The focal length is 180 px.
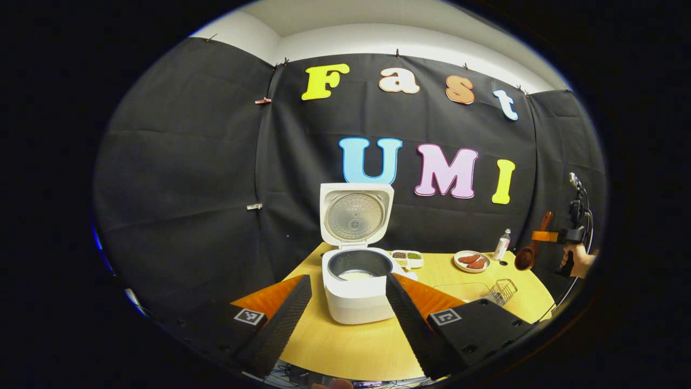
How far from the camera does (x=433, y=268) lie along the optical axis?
0.644 metres

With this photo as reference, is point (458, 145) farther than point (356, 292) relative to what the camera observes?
Yes

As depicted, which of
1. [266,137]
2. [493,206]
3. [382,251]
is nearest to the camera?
[382,251]

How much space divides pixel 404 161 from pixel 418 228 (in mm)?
418

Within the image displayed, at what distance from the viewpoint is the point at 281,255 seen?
103.5 centimetres

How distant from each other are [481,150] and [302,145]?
99.7 centimetres

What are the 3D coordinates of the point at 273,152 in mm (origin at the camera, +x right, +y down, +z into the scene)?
(-439, -316, 936)

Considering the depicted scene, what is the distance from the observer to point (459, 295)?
0.405 metres

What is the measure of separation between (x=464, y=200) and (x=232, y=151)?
1.261 metres

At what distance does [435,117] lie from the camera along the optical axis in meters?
0.748

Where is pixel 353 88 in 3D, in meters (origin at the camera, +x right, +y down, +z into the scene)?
(0.035, -0.716, 0.802)

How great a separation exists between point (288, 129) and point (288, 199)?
46.9 cm

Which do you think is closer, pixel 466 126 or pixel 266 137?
pixel 466 126

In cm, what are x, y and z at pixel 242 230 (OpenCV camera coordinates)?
(-59.9, 20.6, 83.9)

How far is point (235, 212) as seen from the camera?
796 mm

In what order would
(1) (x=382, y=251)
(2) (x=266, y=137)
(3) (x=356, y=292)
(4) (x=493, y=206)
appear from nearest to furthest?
1. (3) (x=356, y=292)
2. (1) (x=382, y=251)
3. (4) (x=493, y=206)
4. (2) (x=266, y=137)

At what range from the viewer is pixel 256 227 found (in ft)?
3.117

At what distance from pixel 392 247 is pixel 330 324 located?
2.115 ft

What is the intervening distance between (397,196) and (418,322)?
845mm

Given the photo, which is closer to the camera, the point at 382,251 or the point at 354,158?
the point at 382,251

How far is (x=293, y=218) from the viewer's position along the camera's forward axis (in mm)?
999

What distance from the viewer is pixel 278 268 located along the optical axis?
40.29 inches

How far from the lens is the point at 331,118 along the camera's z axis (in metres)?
0.856
